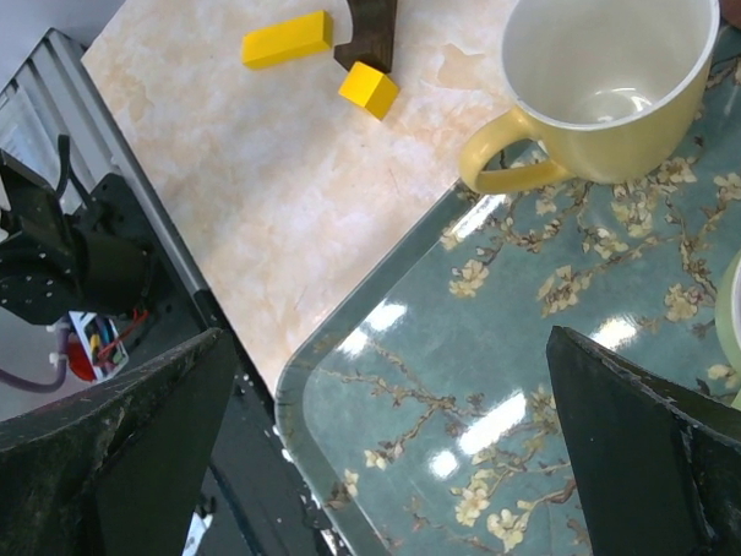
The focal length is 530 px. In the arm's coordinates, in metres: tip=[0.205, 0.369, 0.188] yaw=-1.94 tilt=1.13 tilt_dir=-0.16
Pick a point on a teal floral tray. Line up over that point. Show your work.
Teal floral tray: pixel (420, 424)
Going straight down, the gripper lands at: (513, 361)
Gap right in the image: about -0.058 m
Gap up in the image: about -0.036 m
Image right, in the arm's axes = (cos(yaw), sin(yaw)) = (cos(-1.94), sin(-1.94)) = (-0.361, -0.933)
Image up, in the arm's axes = (-sin(yaw), cos(yaw)) = (0.933, -0.361)
Move = gap right * image right + gap up * image up = -0.058 * (-0.361, -0.933) + (-0.036) * (0.933, -0.361) = (-0.013, 0.067) m
Goal = tip + move = (0.205, 0.369) + (-0.013, 0.067) = (0.192, 0.436) m
Distance to move = sqrt((-0.013)^2 + 0.067^2) = 0.068 m
Already lined up (within 0.02 m)? 0.068 >= 0.02, so no
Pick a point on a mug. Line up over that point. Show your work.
Mug: pixel (611, 30)
Going straight down, the gripper lands at: (513, 361)
Gap right in the image: about 0.065 m
Gap up in the image: about 0.147 m
Image right, in the arm's axes = (cos(yaw), sin(yaw)) = (cos(-1.94), sin(-1.94)) = (-0.361, -0.933)
Image up, in the arm's axes = (-sin(yaw), cos(yaw)) = (0.933, -0.361)
Move = gap right * image right + gap up * image up = 0.065 * (-0.361, -0.933) + 0.147 * (0.933, -0.361) = (0.114, -0.114) m
Goal = tip + move = (0.205, 0.369) + (0.114, -0.114) = (0.319, 0.255) m
Distance to move = sqrt(0.114^2 + (-0.114)^2) = 0.161 m
Already lined up (within 0.02 m)? 0.161 >= 0.02, so no
